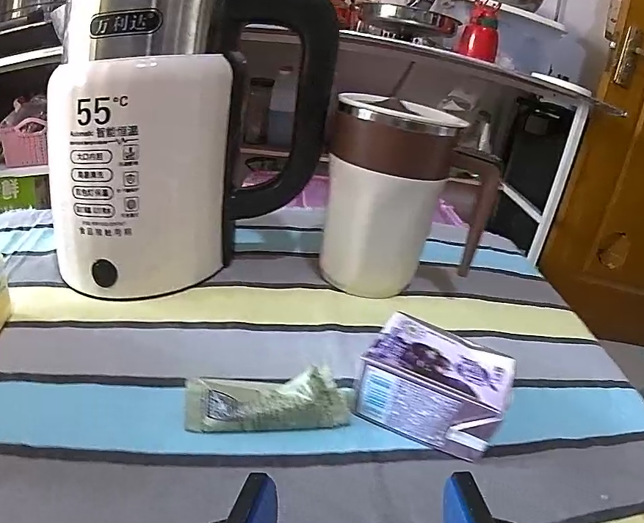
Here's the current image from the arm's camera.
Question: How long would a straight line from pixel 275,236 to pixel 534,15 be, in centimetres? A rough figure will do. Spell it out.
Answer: one hundred two centimetres

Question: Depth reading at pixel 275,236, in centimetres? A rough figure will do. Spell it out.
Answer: forty centimetres

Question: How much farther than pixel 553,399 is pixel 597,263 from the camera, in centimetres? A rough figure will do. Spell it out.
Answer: ninety-four centimetres

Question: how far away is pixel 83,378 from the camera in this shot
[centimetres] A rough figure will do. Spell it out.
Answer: twenty-two centimetres

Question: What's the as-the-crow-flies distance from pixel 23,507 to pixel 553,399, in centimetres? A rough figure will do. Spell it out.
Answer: thirty centimetres

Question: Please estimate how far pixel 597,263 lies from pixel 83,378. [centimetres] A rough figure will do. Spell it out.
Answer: one hundred thirty-six centimetres

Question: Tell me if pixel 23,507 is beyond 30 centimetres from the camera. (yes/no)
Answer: no

